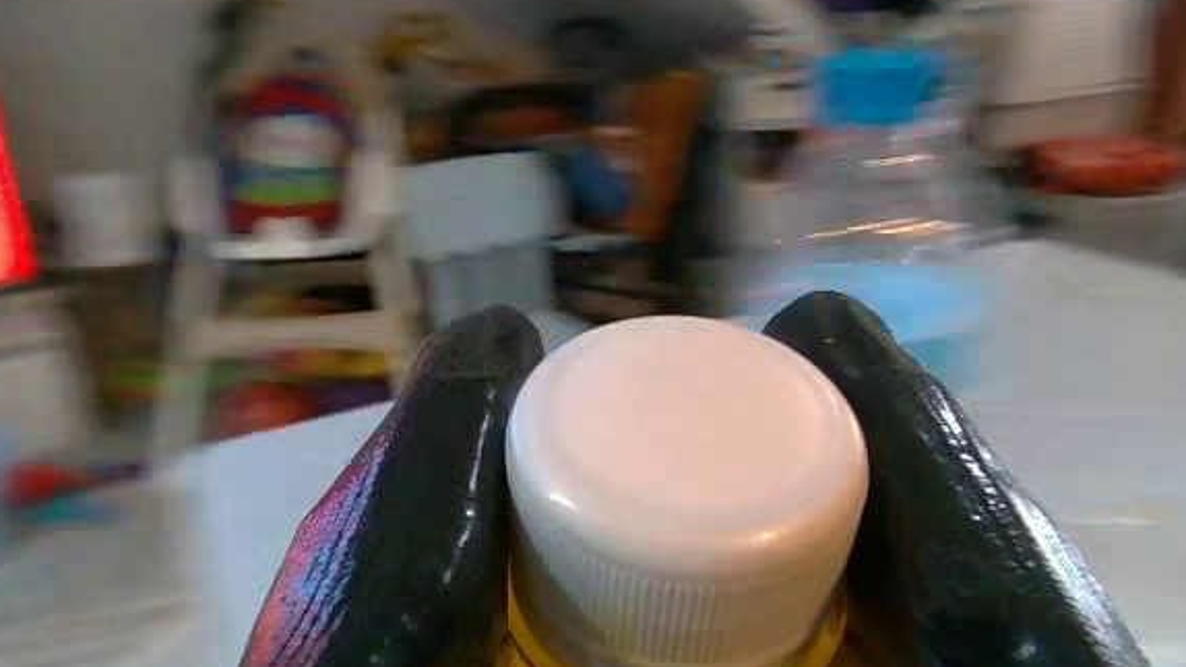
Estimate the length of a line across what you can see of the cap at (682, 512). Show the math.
Real size ≈ 2.5 cm
Opposite edges: (515, 512), (860, 512)
Apparent size = 860 − 515 = 345 px
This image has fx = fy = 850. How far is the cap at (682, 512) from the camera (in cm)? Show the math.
Depth = focal length × real size ÷ apparent size = 850 × 2.5 ÷ 345 = 6.2 cm
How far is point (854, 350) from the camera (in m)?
0.077
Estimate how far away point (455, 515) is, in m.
0.060
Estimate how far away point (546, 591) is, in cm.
6.3
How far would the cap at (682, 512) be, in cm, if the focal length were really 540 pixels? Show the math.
Depth = focal length × real size ÷ apparent size = 540 × 2.5 ÷ 345 = 3.9 cm
